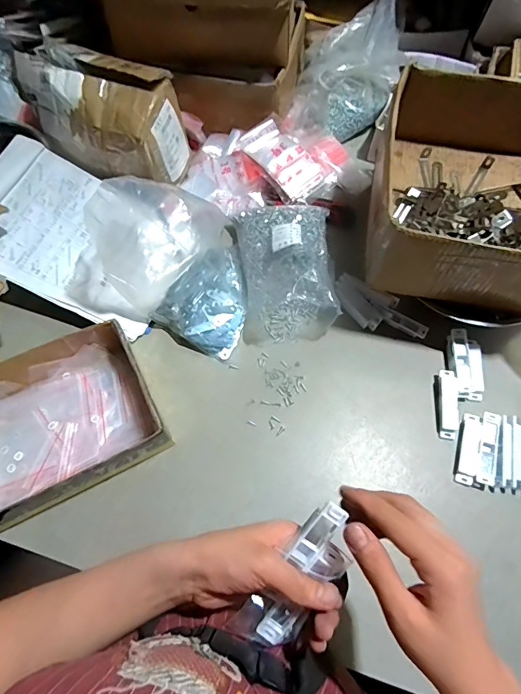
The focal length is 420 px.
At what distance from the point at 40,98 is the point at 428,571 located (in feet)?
2.42

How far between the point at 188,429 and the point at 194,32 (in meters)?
0.60

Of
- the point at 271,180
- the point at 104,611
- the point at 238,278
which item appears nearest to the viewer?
the point at 104,611

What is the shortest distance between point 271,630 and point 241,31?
773 millimetres

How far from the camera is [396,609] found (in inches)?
10.98

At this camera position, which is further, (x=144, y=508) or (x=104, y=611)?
(x=144, y=508)

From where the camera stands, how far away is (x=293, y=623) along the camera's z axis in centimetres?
34.7

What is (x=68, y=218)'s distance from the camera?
0.64 m

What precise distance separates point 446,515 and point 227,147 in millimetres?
684

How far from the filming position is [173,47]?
659 millimetres

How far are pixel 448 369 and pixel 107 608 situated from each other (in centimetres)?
49.3

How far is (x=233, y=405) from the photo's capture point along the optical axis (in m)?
0.57

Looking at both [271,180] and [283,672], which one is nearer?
[283,672]

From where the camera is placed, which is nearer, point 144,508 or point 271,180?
point 144,508

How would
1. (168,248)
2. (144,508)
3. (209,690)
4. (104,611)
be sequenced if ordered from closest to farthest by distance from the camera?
(209,690) → (104,611) → (144,508) → (168,248)

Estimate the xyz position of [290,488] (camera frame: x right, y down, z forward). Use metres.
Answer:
(0.039, 0.180, 0.530)

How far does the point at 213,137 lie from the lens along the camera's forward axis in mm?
771

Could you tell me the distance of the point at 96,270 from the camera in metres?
0.62

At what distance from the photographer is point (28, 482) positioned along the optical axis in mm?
500

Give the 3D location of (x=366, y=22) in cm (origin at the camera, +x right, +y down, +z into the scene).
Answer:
(18.9, -57.6, 73.8)

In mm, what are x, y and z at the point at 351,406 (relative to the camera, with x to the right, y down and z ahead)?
(125, 81, 569)

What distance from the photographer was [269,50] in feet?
2.17
